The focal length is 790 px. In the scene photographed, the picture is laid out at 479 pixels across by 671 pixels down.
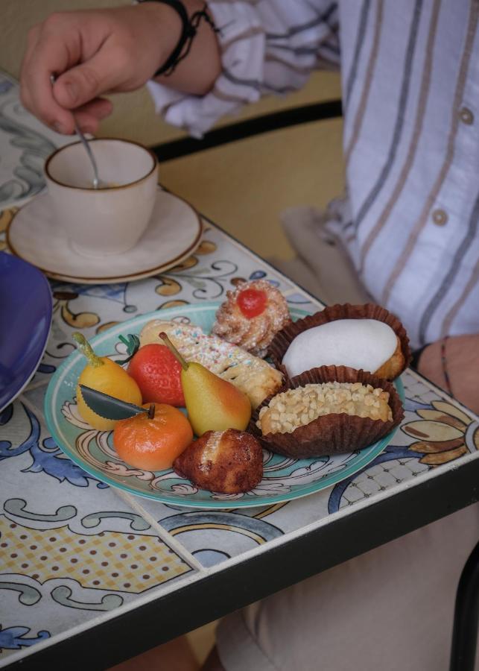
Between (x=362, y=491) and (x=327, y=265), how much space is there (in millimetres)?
667

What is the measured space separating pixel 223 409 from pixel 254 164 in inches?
52.4

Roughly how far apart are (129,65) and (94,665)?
71 cm

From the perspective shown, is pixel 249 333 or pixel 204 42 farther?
pixel 204 42

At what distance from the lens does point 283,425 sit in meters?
0.56

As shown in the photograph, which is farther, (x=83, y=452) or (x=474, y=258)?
(x=474, y=258)

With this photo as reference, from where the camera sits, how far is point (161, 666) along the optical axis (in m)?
0.93

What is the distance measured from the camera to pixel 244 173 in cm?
182

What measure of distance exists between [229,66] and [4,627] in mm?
850

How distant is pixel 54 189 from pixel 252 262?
23 centimetres

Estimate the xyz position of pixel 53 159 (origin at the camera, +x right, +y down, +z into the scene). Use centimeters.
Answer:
(-20, -19, 87)

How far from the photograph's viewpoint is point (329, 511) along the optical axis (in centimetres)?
54

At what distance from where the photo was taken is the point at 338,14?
3.79 feet

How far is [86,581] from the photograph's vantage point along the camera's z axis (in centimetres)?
50

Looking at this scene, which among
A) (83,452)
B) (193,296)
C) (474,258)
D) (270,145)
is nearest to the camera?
(83,452)

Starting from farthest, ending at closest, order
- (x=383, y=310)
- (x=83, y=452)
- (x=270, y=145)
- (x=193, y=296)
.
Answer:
(x=270, y=145)
(x=193, y=296)
(x=383, y=310)
(x=83, y=452)

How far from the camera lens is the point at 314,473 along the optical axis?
0.55m

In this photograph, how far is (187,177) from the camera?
1.72 metres

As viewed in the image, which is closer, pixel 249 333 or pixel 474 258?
pixel 249 333

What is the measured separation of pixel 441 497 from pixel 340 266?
0.65m

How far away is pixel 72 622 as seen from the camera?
0.47m

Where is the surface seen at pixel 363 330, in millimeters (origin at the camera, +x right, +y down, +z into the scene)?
(99, -4, 632)

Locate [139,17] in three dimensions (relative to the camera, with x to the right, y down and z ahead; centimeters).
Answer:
(-12, -39, 96)
